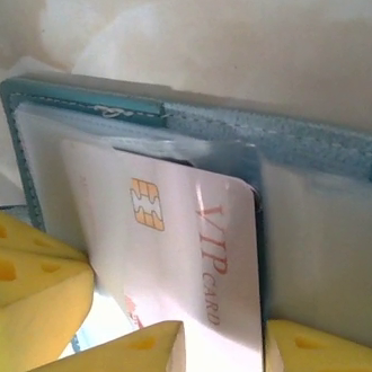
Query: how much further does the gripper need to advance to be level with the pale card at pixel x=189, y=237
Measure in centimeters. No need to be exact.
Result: 1
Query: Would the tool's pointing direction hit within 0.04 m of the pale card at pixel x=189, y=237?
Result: yep
